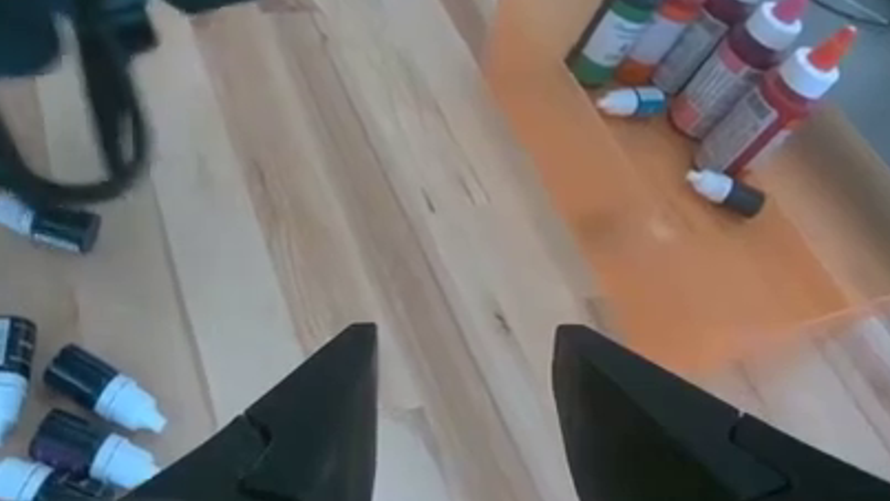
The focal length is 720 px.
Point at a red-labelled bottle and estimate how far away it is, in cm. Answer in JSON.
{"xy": [774, 109], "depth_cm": 41.5}
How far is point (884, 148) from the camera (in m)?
2.117
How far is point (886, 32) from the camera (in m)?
2.549
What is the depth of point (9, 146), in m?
0.280
